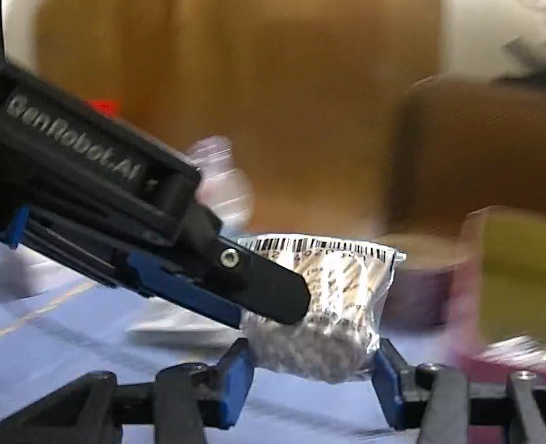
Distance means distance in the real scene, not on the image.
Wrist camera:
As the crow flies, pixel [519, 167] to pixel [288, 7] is 39.4 cm.
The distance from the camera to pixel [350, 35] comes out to 55.1 cm.
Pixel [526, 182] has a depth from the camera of 48.0 cm.
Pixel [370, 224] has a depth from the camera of 59.4 cm.
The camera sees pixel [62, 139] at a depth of 8.3 cm.
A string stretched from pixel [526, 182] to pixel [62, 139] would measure 54.4 cm.
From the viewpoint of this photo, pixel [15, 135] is 7.7 cm away.
